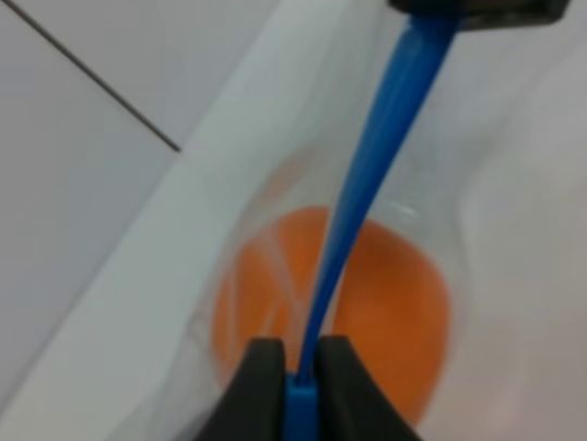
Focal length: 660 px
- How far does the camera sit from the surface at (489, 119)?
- 0.412 m
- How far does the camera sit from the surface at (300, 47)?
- 0.601 m
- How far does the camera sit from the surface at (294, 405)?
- 0.107 m
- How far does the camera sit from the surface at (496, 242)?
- 0.348 m
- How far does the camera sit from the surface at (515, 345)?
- 0.304 m
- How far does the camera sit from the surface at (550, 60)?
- 0.408 m
